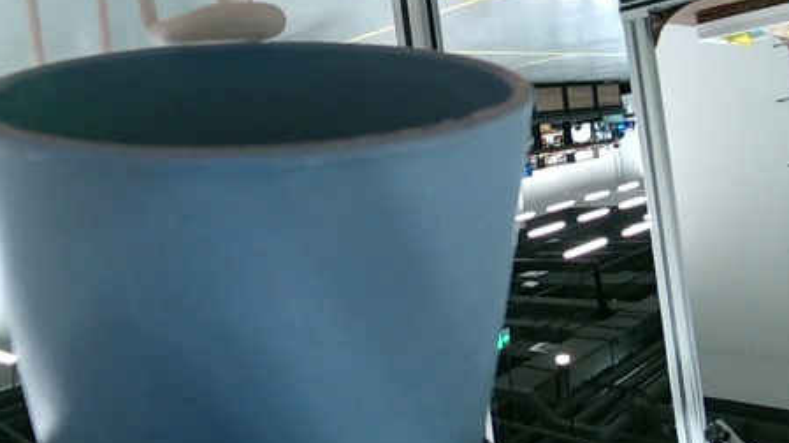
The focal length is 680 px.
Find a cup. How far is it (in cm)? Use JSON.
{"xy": [255, 305], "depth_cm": 7.8}
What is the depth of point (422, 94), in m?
0.122
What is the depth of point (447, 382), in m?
0.094
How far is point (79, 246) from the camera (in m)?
0.079
